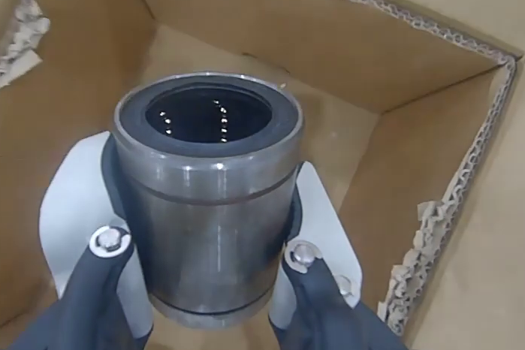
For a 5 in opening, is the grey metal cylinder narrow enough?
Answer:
Yes
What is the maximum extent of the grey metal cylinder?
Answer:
It's 3.2 in long.
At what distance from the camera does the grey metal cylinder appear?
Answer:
3.6 in or so.
